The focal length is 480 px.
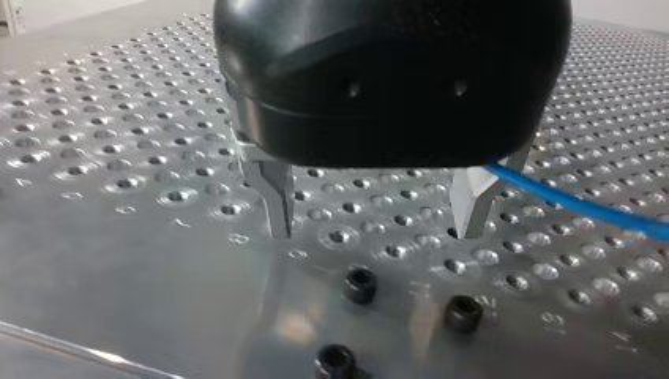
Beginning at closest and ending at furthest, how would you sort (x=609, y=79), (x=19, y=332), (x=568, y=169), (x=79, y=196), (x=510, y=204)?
(x=19, y=332) → (x=79, y=196) → (x=510, y=204) → (x=568, y=169) → (x=609, y=79)

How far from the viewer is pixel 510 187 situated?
0.213 meters

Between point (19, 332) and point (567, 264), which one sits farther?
point (567, 264)

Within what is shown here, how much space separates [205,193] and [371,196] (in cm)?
6.3

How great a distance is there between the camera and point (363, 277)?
142 millimetres

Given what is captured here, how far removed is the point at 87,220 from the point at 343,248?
0.271ft

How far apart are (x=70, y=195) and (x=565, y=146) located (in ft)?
0.781

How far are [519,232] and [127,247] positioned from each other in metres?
0.137

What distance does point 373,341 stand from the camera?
0.126 meters

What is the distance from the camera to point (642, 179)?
24.1 cm

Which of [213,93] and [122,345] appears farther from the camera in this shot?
[213,93]

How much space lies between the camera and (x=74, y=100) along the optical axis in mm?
229

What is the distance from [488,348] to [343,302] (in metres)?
0.041

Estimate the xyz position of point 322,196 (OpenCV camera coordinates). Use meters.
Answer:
(-0.007, -0.003, 0.185)

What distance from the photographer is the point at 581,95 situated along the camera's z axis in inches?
13.76

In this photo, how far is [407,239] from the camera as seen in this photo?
0.169 meters

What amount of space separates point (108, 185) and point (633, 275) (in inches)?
7.42

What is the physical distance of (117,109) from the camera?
22.7 cm

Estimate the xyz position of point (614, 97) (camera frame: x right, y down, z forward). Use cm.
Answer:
(20.4, -8.0, 35.8)

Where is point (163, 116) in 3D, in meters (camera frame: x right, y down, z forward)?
(-0.085, -0.042, 0.230)

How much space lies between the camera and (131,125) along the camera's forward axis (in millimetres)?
215

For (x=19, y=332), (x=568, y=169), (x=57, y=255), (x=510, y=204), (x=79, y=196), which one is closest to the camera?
(x=19, y=332)

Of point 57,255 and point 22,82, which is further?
point 22,82
